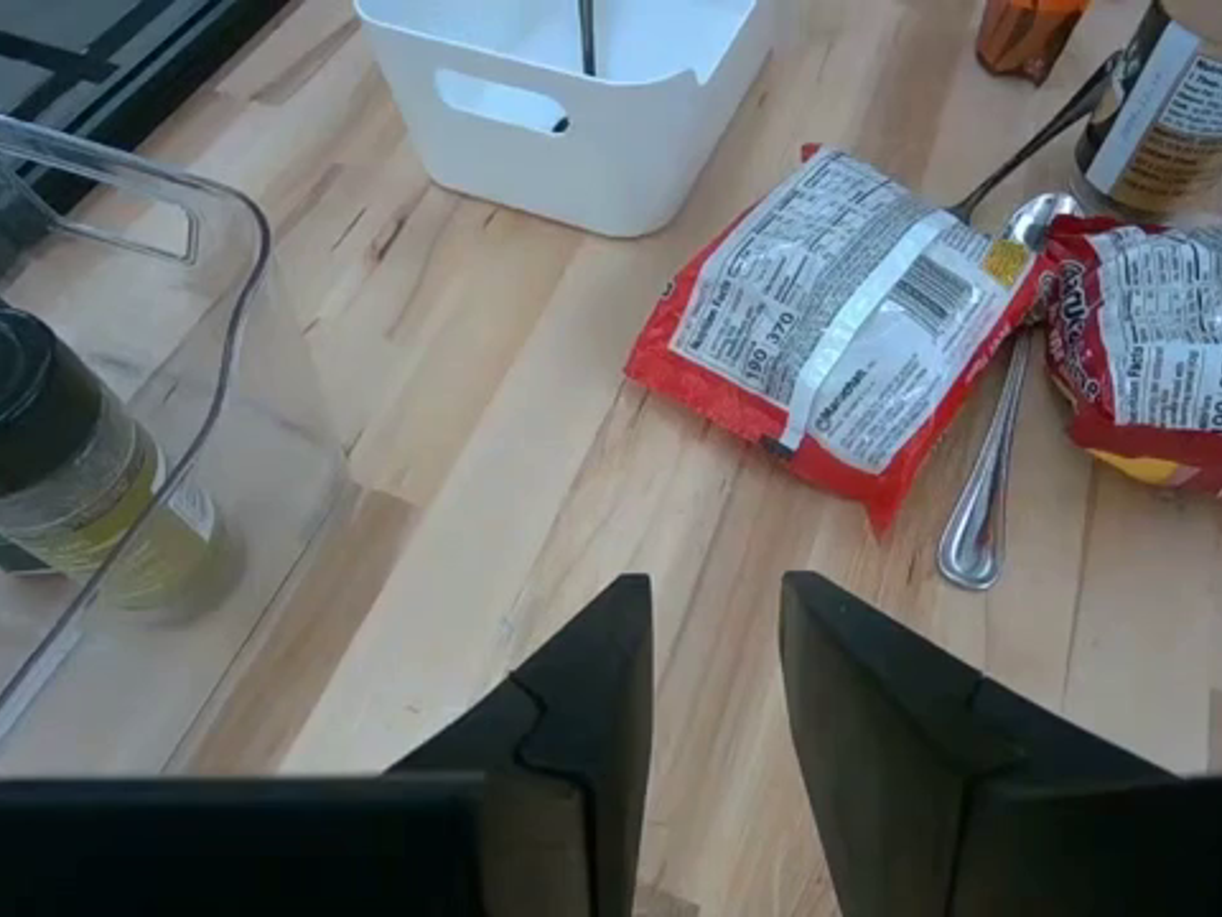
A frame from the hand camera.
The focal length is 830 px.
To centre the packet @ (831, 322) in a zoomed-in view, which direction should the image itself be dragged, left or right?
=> Left.
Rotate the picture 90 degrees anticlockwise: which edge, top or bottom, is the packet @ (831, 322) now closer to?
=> Top.
